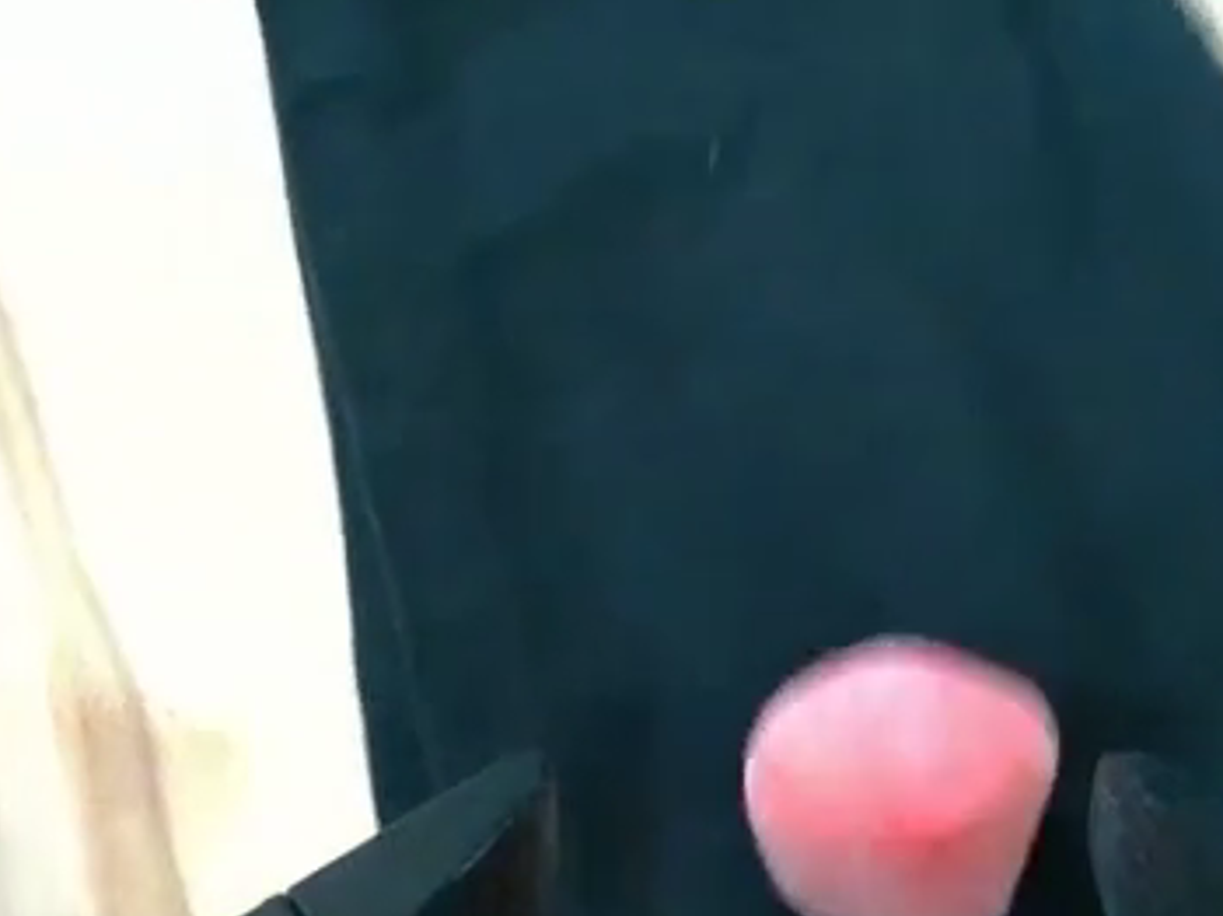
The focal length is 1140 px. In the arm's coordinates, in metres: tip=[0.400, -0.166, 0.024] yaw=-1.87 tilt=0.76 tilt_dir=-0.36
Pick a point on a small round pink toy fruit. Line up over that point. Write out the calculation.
Small round pink toy fruit: at (896, 798)
Spot straight below the gripper: (834, 836)
Offset right in the picture ≈ 0.006 m
Offset up in the picture ≈ 0.004 m
Picture right, in the arm's axes = (cos(yaw), sin(yaw)) = (cos(-1.87), sin(-1.87)) = (-0.295, -0.956)
Picture up, in the arm's axes = (-sin(yaw), cos(yaw)) = (0.956, -0.295)
Move = offset right × picture right + offset up × picture up = 0.006 × (-0.295, -0.956) + 0.004 × (0.956, -0.295) = (0.002, -0.007) m
New position = tip + move = (0.400, -0.166) + (0.002, -0.007) = (0.402, -0.173) m
Length of the move = √(0.002² + (-0.007)²) = 0.007 m
Lined up before moving (within 0.02 m)? 0.007 < 0.02, so yes
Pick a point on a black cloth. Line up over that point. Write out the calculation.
Black cloth: at (665, 326)
Spot straight below the gripper: (834, 836)
Offset right in the picture ≈ -0.020 m
Offset up in the picture ≈ 0.081 m
Picture right, in the arm's axes = (cos(yaw), sin(yaw)) = (cos(-1.87), sin(-1.87)) = (-0.295, -0.956)
Picture up, in the arm's axes = (-sin(yaw), cos(yaw)) = (0.956, -0.295)
Move = offset right × picture right + offset up × picture up = -0.020 × (-0.295, -0.956) + 0.081 × (0.956, -0.295) = (0.083, -0.005) m
New position = tip + move = (0.400, -0.166) + (0.083, -0.005) = (0.483, -0.171) m
Length of the move = √(0.083² + (-0.005)²) = 0.083 m
Lined up before moving (within 0.02 m)? 0.083 ≥ 0.02, so no
